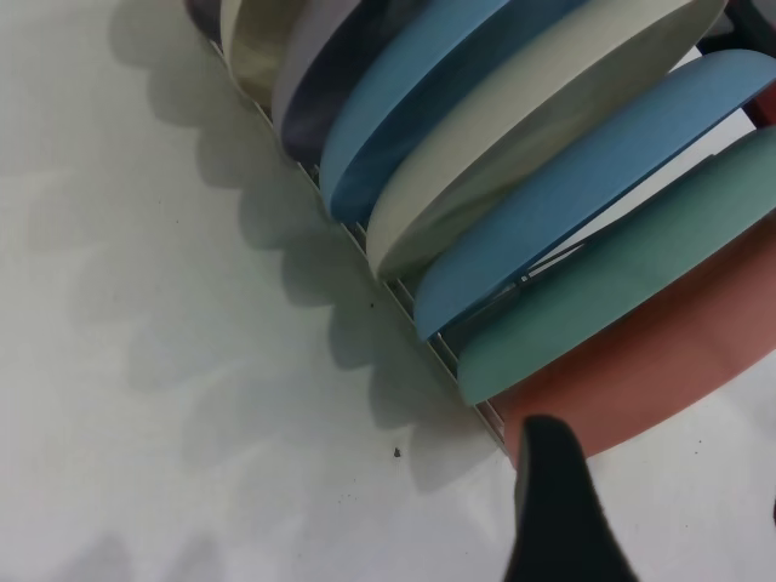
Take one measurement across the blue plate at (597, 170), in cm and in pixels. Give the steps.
Physical span ≈ 16.2 cm
Edges: (415, 312), (750, 52)
Span in pixels = sqrt((750 - 415)^2 + (312 - 52)^2) = 424 px
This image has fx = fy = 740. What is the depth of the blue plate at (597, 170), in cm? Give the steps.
Distance from the camera = focal length * physical span / span in pixels = 740 * 16.2 / 424 = 28.3 cm
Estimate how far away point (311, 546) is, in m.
0.323
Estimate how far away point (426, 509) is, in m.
0.357
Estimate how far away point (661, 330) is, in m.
0.285
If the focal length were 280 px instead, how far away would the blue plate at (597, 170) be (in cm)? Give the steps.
Distance from the camera = focal length * physical span / span in pixels = 280 * 16.2 / 424 = 10.7 cm
